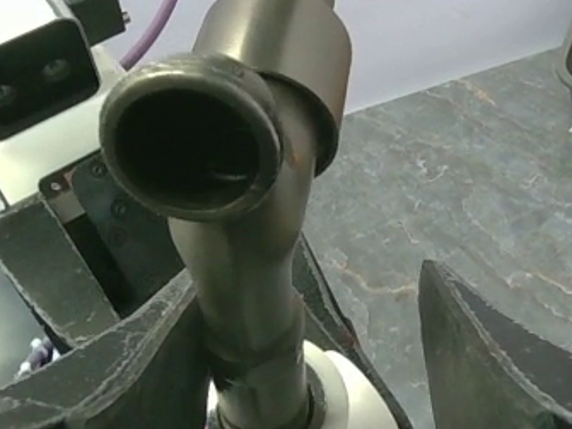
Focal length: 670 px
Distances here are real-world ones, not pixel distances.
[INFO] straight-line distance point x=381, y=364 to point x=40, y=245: 33 centimeters
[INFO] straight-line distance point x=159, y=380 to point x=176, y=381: 1 centimeter
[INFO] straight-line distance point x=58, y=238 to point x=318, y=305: 8 centimeters
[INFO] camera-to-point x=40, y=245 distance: 20 centimeters
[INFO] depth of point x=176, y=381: 10 centimeters
